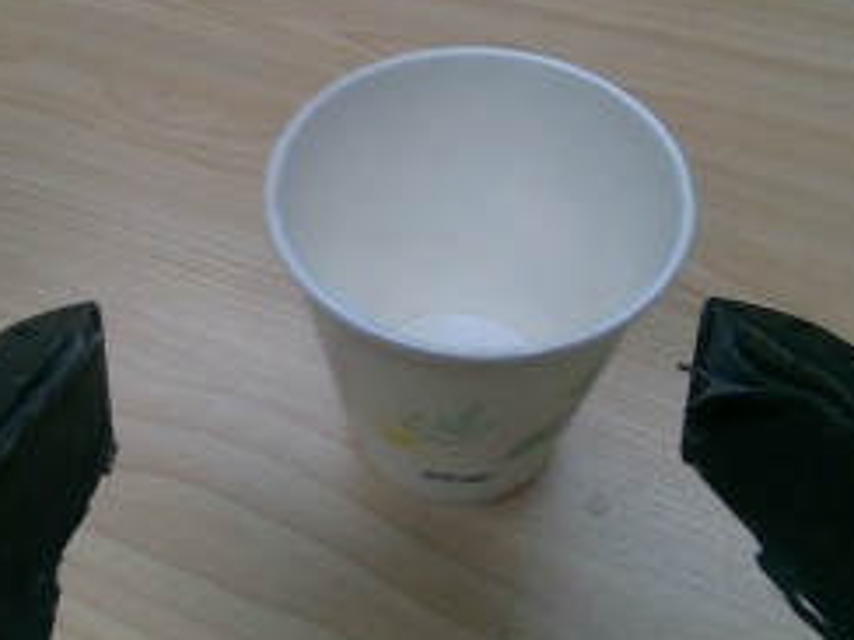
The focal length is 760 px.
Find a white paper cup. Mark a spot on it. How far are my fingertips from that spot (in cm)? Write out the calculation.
Where the fingertips would meet: at (391, 330), depth ≈ 11.2 cm
White paper cup: at (477, 187), depth ≈ 16.5 cm
Ahead = object depth − fingertip depth = 16.5 − 11.2 = 5.3 cm
Right of the fingertips ≈ 2.3 cm
Down from the fingertips ≈ -2.8 cm
Distance = √(ahead² + right² + down²) = √(5.3² + 2.3² + (-2.8)²) = 6.4 cm
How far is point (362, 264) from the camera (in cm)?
17.2
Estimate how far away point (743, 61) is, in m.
0.269
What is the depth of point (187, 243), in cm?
23.6
